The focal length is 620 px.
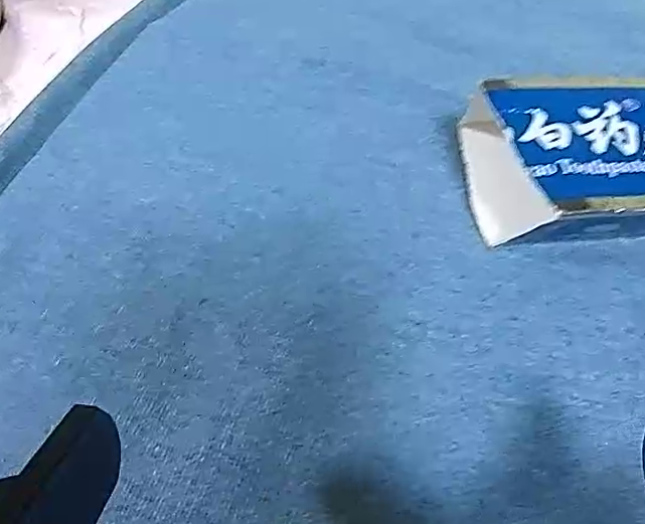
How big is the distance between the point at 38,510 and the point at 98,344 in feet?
0.357

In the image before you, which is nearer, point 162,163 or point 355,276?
point 355,276

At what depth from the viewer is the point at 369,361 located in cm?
17.2

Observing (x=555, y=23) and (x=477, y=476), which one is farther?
(x=555, y=23)

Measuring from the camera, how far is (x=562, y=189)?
0.533 ft

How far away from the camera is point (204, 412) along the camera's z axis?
0.542ft

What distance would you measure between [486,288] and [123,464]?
118mm

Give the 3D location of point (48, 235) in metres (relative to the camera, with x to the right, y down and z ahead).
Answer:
(-0.101, -0.009, 0.213)

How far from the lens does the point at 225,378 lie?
172 mm

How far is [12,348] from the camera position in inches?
7.19

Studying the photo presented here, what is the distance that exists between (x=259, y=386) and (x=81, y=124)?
154mm

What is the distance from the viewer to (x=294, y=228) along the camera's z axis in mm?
205

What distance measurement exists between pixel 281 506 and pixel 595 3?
30.2 cm

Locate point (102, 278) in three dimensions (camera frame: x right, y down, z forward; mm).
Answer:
(-74, 6, 198)

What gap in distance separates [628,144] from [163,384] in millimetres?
156

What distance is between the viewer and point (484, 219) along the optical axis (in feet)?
0.646

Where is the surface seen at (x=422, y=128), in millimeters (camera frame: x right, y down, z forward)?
(38, -52, 234)

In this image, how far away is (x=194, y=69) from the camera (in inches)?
10.68

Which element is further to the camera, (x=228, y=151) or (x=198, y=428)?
(x=228, y=151)

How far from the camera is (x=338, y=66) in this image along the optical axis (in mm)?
265

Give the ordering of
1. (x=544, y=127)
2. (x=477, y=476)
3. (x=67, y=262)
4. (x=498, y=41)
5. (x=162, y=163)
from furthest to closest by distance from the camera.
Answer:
(x=498, y=41), (x=162, y=163), (x=67, y=262), (x=544, y=127), (x=477, y=476)

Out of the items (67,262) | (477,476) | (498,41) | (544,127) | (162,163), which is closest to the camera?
(477,476)

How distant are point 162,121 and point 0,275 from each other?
0.303 ft
